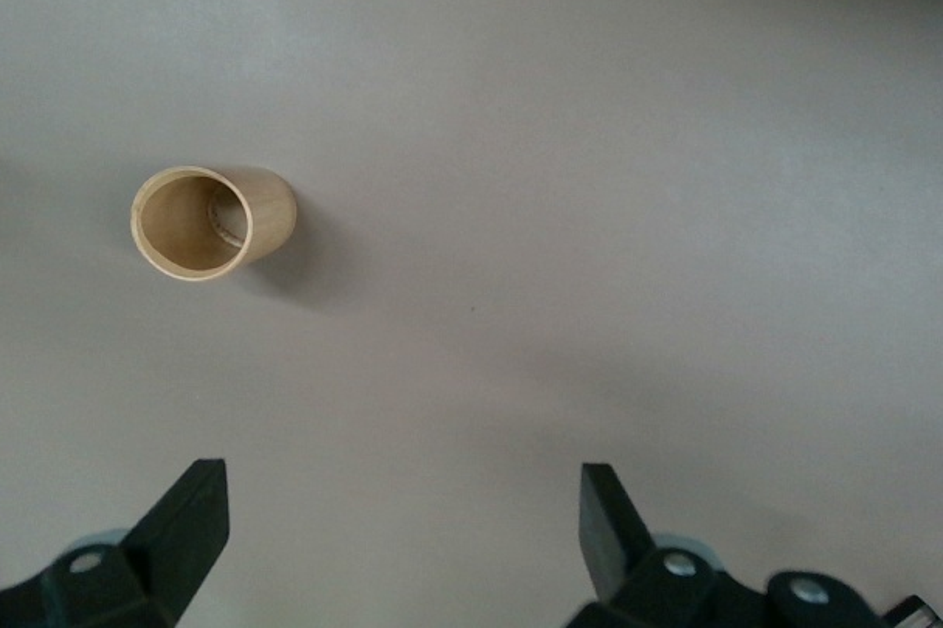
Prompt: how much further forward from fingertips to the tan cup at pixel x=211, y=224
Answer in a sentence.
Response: The along-axis distance from the fingertips to the tan cup at pixel x=211, y=224 works out to 38.3cm.

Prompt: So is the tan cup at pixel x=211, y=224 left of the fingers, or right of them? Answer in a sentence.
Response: To center on the tan cup at pixel x=211, y=224, the arm must translate left.

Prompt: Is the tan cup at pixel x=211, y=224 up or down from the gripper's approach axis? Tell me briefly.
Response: You'd move up.

